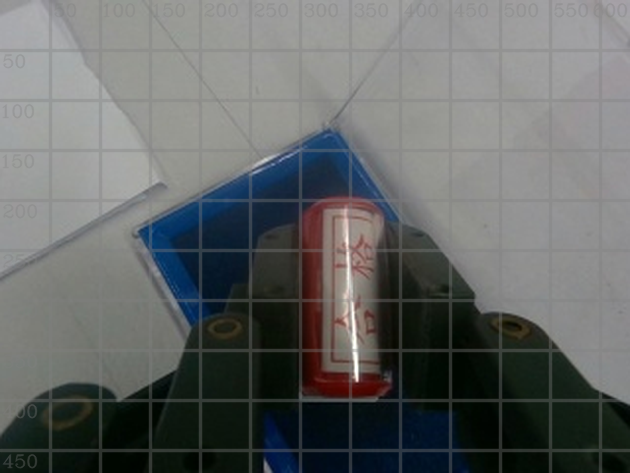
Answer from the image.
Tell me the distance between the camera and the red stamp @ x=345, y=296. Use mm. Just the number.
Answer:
89
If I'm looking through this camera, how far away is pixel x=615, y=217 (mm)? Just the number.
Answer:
187
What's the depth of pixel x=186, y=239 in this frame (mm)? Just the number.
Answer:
148
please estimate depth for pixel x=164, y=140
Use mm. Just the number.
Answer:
173
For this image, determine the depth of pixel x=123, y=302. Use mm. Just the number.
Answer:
154
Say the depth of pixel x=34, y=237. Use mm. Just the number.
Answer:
155
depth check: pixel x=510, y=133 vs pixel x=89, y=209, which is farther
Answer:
pixel x=510, y=133
